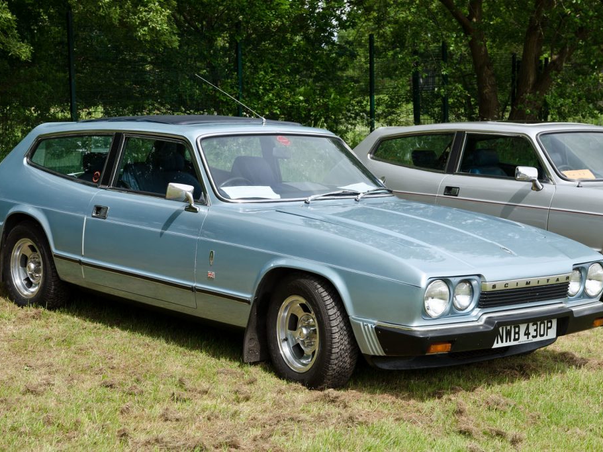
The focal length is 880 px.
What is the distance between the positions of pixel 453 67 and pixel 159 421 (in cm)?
1502

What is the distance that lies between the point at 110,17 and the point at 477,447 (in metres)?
11.6

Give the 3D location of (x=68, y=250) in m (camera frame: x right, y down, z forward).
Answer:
(-1.80, 0.19, 6.74)

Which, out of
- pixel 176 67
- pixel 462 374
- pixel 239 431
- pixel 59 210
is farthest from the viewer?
pixel 176 67

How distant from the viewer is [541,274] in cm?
517

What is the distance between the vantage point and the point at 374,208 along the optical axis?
19.9 feet

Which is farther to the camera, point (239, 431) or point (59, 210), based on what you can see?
point (59, 210)

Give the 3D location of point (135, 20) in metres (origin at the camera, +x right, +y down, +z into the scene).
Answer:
(-2.74, -3.38, 14.45)

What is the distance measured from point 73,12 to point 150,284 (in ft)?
33.1

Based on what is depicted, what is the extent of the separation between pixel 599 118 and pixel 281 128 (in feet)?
41.5

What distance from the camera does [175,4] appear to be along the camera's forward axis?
15923 mm

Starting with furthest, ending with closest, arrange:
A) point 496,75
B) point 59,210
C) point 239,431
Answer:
point 496,75 > point 59,210 > point 239,431

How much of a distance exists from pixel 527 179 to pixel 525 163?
0.50 metres

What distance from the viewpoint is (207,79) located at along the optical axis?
16.2 meters

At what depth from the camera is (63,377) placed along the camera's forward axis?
539 centimetres

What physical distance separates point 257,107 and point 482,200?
29.9 feet

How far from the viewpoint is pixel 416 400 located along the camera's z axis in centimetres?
511

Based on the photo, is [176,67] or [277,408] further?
[176,67]

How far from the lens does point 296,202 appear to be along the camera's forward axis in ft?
19.6

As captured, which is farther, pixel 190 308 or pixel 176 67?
pixel 176 67

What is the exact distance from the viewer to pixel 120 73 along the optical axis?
1534cm

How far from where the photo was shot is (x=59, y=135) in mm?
7440

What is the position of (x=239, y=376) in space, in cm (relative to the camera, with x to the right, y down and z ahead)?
(-38, 94, 545)
